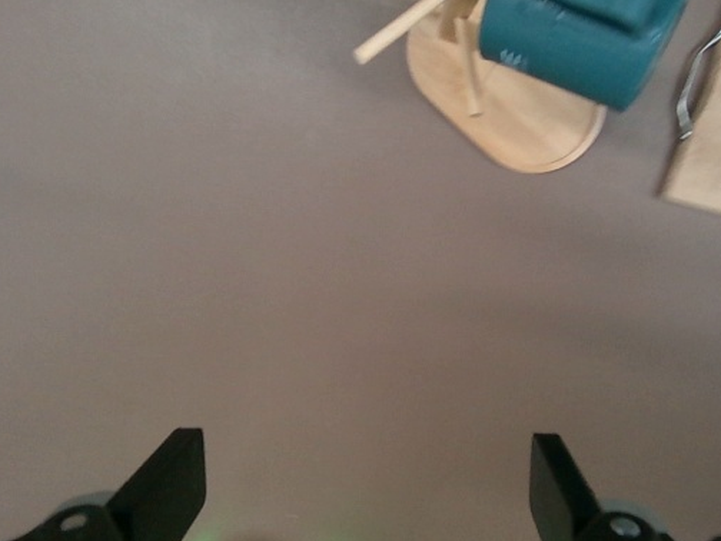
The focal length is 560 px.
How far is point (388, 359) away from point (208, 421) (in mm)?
231

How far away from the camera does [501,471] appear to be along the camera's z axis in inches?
26.29

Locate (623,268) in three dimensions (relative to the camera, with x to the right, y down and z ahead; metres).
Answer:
(0.289, -0.002, 0.589)

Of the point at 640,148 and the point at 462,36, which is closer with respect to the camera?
the point at 462,36

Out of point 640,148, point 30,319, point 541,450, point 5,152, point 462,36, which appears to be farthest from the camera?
point 30,319

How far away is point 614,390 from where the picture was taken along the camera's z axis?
24.72 inches

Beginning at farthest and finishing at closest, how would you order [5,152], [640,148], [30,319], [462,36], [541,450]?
[30,319] > [5,152] > [640,148] > [462,36] > [541,450]

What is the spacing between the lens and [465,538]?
0.70m

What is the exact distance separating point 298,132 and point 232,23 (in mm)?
124

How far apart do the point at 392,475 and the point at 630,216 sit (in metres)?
0.41

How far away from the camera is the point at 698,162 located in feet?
1.76

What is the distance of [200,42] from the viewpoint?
56.8 cm

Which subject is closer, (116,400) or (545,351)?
(545,351)

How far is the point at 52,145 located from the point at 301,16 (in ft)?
0.98

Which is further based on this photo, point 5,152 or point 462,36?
point 5,152

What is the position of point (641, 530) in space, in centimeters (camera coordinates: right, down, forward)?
(5.3, 4.9, 10.1)

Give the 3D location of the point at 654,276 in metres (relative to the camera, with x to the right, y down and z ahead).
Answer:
(0.326, 0.007, 0.589)

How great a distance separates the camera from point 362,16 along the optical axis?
1.795ft

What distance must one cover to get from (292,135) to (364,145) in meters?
0.07

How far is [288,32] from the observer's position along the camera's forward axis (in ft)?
1.83

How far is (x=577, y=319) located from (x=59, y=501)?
2.216 feet

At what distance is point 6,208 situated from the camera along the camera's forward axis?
2.076 feet

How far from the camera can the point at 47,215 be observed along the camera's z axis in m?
0.63
